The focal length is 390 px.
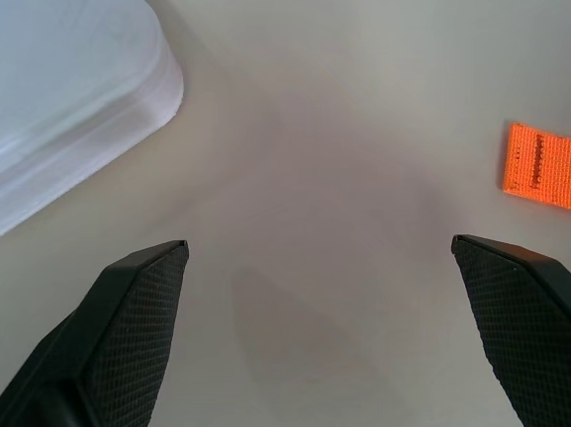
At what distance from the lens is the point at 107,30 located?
109mm

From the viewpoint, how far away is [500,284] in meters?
0.079

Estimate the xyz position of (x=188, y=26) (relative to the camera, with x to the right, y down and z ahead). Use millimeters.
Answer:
(-35, -68, 141)

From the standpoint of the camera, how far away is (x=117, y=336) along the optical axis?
0.063 m

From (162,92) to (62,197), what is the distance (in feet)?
0.163

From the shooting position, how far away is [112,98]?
108 mm

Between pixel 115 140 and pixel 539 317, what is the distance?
118 mm

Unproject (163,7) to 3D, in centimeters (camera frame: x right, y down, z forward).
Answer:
(-4.4, -7.6, 14.2)

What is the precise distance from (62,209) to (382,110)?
0.112m

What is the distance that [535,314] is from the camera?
0.220 ft

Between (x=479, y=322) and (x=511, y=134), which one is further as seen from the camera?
(x=511, y=134)

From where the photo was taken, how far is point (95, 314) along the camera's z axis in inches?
2.47

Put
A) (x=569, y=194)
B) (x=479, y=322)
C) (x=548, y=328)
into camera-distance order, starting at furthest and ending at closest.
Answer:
(x=569, y=194), (x=479, y=322), (x=548, y=328)

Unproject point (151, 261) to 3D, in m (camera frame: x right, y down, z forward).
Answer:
(-0.027, 0.010, 0.079)

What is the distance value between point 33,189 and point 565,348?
0.448 ft

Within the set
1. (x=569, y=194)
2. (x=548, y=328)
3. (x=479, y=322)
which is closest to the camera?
(x=548, y=328)

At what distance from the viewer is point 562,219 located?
12.7cm

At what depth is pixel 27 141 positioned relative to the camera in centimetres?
10.4

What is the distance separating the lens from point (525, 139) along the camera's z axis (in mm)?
127

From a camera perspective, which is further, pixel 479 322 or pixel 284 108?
pixel 284 108

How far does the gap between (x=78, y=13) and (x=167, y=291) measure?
0.084m

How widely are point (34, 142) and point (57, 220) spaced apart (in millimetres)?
33

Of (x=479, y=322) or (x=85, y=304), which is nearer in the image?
(x=85, y=304)
